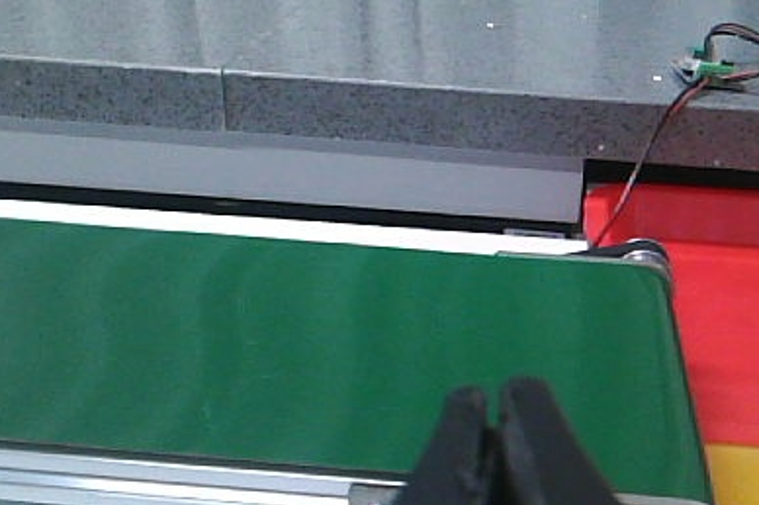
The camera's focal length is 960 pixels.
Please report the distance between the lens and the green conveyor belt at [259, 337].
0.36 m
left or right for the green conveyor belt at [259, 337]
Left
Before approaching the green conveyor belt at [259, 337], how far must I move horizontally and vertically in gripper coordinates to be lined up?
Left: 0.09 m, down: 0.11 m
